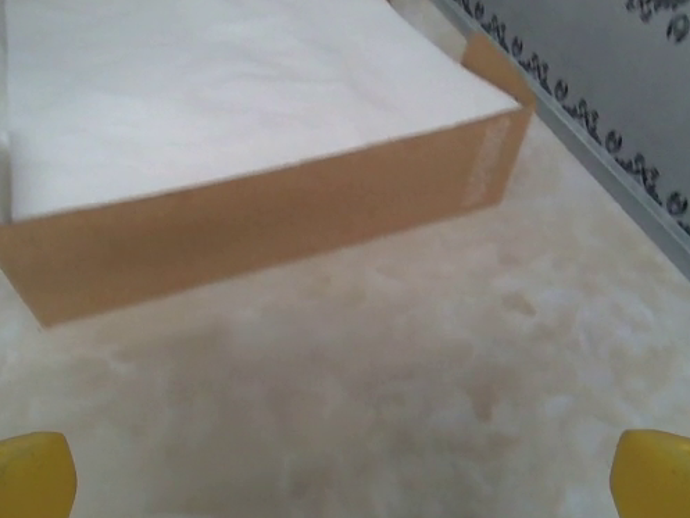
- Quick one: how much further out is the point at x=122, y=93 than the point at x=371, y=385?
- ~1 inch
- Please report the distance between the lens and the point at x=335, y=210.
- ~9 inches
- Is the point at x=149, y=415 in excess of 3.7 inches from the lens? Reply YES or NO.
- YES
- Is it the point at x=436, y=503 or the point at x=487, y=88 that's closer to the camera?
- the point at x=436, y=503
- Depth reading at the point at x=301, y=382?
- ~8 inches
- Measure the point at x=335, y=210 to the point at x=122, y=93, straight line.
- ~4 inches
